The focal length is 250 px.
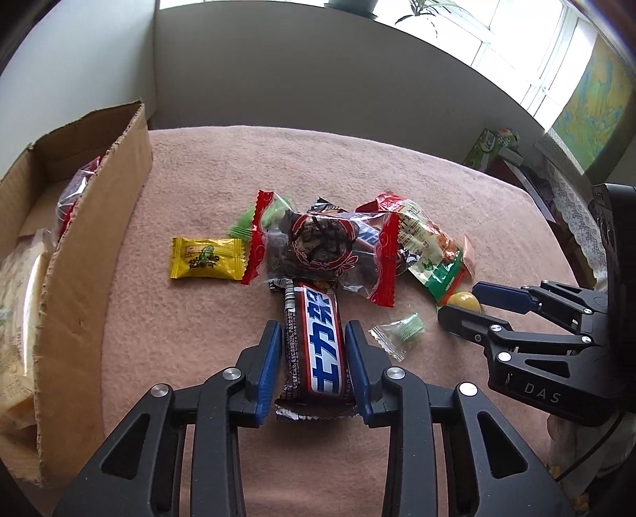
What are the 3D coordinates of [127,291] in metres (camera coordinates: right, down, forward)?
(-0.111, 0.016, 0.116)

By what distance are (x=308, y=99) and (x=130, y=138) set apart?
0.591m

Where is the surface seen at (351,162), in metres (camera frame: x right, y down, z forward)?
(0.039, -0.102, 0.230)

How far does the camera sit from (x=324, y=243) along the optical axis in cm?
12.6

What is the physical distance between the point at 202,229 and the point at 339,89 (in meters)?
0.619

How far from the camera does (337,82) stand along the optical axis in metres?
0.523

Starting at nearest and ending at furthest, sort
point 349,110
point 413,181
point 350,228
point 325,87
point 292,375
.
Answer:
point 292,375
point 350,228
point 413,181
point 325,87
point 349,110

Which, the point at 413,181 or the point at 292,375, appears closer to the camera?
the point at 292,375

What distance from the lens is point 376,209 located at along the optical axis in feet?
0.590

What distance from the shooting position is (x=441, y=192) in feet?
0.801

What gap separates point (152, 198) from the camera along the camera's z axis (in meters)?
0.158

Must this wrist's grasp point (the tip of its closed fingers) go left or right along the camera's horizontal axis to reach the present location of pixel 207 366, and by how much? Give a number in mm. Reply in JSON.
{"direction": "left", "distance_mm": 53}

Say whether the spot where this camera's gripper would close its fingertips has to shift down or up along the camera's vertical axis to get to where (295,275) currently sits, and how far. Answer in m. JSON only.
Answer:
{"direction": "up", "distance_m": 0.029}

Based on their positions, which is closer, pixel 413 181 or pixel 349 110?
pixel 413 181

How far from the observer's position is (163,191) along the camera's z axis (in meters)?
0.163

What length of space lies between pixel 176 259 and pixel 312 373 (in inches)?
4.03

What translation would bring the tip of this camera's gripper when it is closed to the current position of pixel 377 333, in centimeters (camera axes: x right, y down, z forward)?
(3.7, 0.5, 0.4)

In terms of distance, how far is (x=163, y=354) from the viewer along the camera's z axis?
103mm

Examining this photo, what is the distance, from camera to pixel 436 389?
6.9 centimetres

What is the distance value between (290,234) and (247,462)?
11.7 cm

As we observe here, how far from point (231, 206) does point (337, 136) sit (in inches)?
6.49

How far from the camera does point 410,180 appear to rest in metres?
0.240

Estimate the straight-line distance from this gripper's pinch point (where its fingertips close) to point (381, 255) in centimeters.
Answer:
5.6

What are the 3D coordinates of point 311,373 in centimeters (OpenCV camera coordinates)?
(-0.1, 4.6, 9.6)

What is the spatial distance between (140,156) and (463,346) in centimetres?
27.7

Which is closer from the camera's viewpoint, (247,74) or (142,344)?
(142,344)

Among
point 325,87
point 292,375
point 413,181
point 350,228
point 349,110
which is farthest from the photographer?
point 349,110
